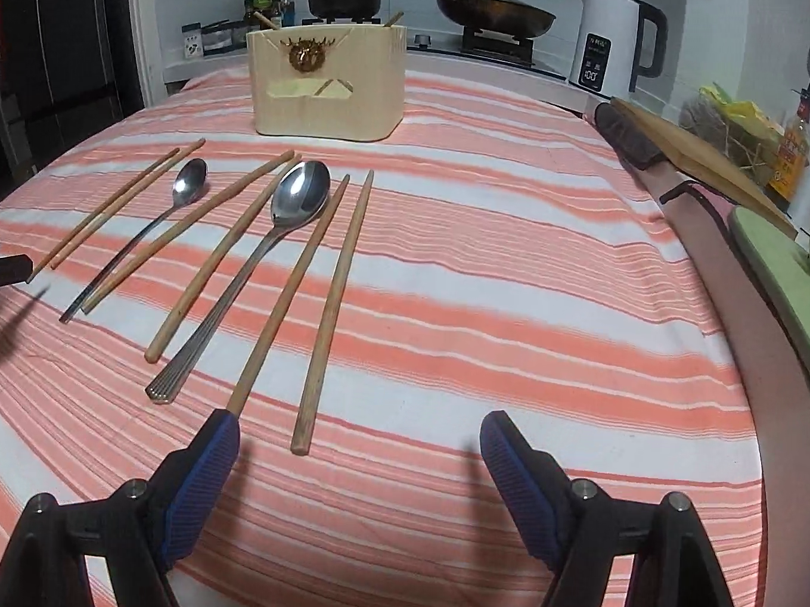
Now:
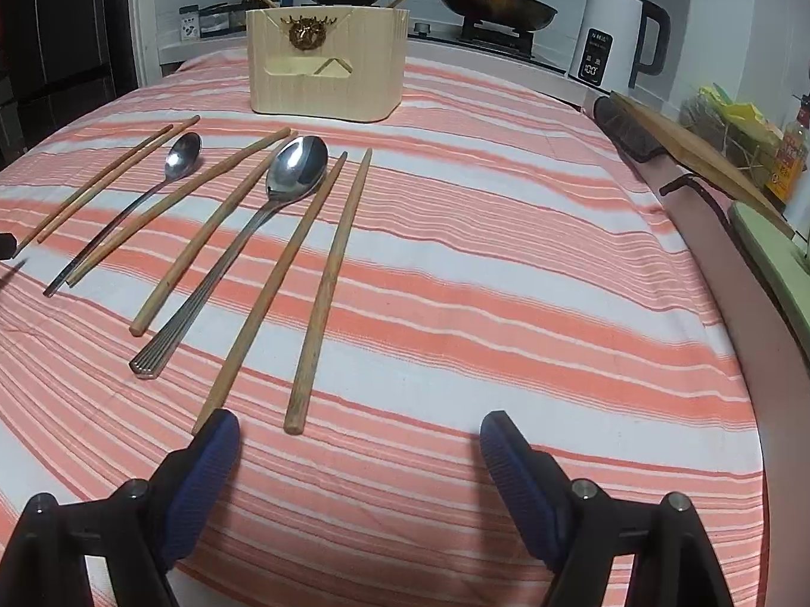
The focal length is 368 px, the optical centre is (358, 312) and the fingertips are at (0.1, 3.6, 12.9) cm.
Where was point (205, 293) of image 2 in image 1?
[216, 320]
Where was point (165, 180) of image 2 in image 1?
[173, 206]
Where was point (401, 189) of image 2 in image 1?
[402, 211]
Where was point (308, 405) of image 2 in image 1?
[313, 427]
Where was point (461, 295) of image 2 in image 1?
[460, 317]
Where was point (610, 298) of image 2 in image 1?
[607, 313]
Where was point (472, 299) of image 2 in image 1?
[470, 321]
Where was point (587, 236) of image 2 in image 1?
[586, 250]
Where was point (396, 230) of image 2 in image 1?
[397, 254]
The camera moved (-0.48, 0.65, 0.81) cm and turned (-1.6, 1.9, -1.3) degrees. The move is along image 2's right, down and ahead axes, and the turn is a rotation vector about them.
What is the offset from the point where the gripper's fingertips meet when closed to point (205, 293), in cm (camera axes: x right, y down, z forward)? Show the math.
In image 1: (216, 320)
Lens distortion: too large to triangulate
Depth by eye ≈ 16.1 cm
Right of the camera ≈ -7.1 cm
Down from the camera ≈ -0.9 cm
From the fingertips = (right, down, depth) − fingertips = (-7.1, -0.9, 16.1) − (0.1, 3.6, 12.9) = (-7.2, -4.5, 3.2) cm
Between the fingers? no
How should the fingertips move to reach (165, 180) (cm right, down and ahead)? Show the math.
In image 1: (173, 206)
Lens distortion: too large to triangulate
Depth by eye ≈ 23.9 cm
Right of the camera ≈ -14.7 cm
Down from the camera ≈ -10.1 cm
From the fingertips = (right, down, depth) − fingertips = (-14.7, -10.1, 23.9) − (0.1, 3.6, 12.9) = (-14.8, -13.7, 11.0) cm
Between the fingers? no
